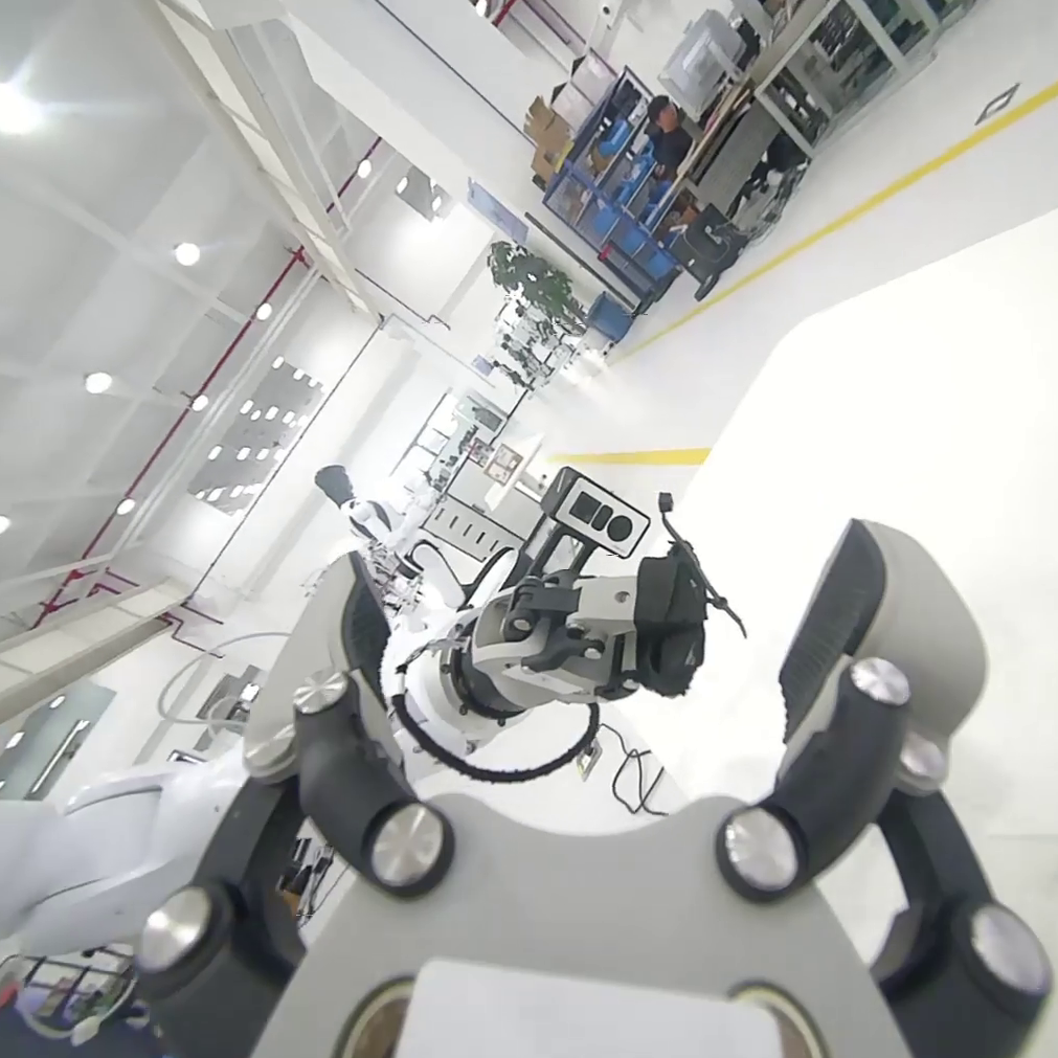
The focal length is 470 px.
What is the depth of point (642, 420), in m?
3.332
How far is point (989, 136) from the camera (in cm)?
176.4
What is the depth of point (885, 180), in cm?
226.0
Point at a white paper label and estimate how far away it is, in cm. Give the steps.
Position in the image: (484, 1034)
Edges: (403, 1032), (778, 1032)
Apparent size = 778 - 403 = 375 px
Real size ≈ 3.5 cm
Depth = focal length * real size / apparent size = 470 * 3.5 / 375 = 4.4 cm
